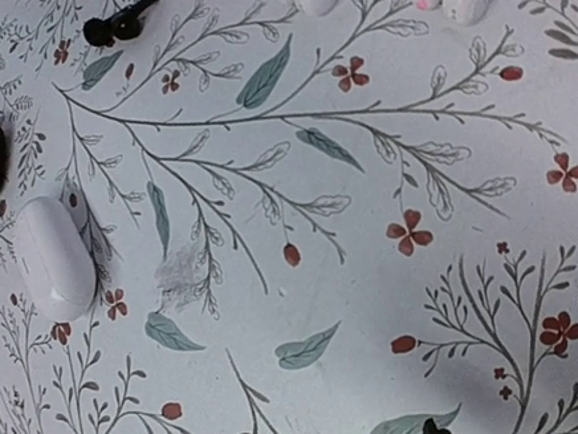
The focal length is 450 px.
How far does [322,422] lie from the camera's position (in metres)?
0.144

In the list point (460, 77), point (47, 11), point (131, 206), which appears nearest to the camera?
point (460, 77)

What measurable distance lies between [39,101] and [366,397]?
251mm

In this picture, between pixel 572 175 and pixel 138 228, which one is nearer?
pixel 572 175

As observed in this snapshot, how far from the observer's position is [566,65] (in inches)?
4.94

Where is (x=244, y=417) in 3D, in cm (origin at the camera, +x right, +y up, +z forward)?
(-1.8, -7.4, 15.7)

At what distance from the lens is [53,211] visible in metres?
0.198

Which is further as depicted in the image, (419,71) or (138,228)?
(138,228)

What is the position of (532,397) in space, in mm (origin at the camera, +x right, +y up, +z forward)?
(73, -56, 116)

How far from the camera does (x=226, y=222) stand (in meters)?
0.173

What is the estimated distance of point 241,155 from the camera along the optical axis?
0.571 ft

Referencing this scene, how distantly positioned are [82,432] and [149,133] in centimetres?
15.0

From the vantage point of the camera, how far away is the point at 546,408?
114 millimetres

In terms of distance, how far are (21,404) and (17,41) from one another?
0.821 ft

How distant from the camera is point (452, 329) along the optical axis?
0.131m

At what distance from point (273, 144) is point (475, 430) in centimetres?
12.3

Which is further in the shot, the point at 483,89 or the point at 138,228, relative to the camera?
the point at 138,228

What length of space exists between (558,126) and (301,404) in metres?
0.127

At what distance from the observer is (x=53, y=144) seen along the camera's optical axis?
0.766 feet

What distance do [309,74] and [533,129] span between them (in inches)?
3.33

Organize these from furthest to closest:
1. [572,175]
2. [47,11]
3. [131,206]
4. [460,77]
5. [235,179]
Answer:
[47,11], [131,206], [235,179], [460,77], [572,175]

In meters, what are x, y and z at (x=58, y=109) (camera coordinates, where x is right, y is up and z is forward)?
(-0.135, 0.062, 0.237)

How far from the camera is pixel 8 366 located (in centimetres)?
22.9
